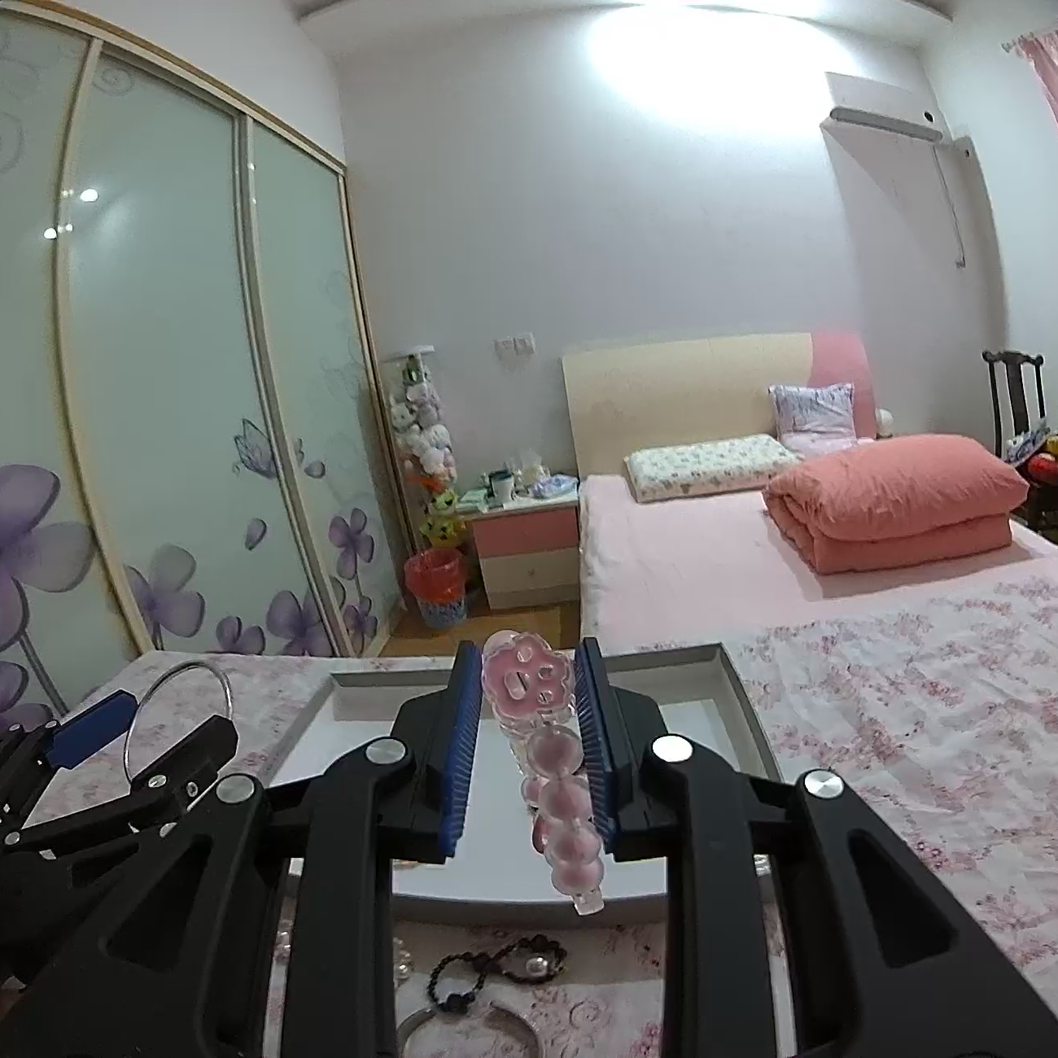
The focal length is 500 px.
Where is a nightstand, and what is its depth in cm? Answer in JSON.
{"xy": [527, 541], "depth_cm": 207.2}
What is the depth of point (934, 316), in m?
1.838
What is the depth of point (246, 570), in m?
1.304
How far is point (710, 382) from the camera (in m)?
2.067
